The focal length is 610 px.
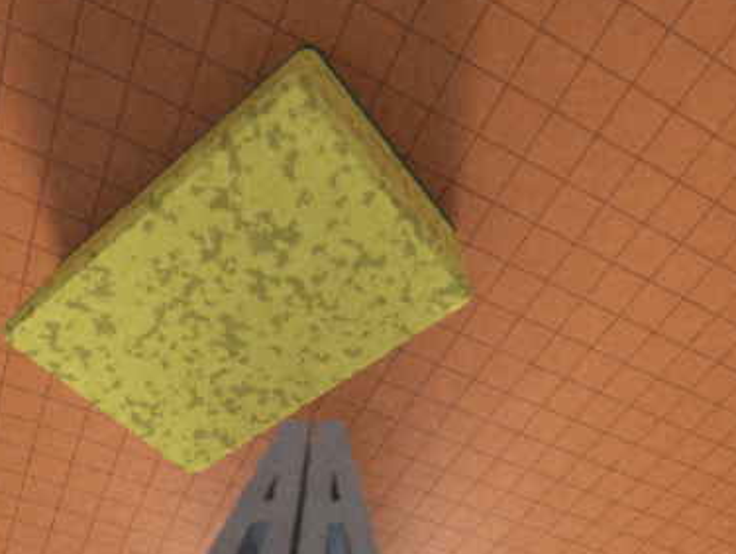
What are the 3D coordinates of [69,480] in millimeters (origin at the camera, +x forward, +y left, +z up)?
(231, 114, -78)

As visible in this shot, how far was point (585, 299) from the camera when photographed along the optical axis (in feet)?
0.630

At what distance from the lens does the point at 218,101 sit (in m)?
0.163

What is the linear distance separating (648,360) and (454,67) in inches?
4.64

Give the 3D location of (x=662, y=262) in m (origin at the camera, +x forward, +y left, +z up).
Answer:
(0.185, -0.090, 0.004)

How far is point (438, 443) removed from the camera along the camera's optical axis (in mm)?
222

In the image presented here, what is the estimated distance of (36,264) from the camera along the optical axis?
186mm

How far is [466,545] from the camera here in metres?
0.251

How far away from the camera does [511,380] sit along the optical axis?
0.208 metres

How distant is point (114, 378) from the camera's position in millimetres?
159

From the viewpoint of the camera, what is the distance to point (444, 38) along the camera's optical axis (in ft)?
0.511
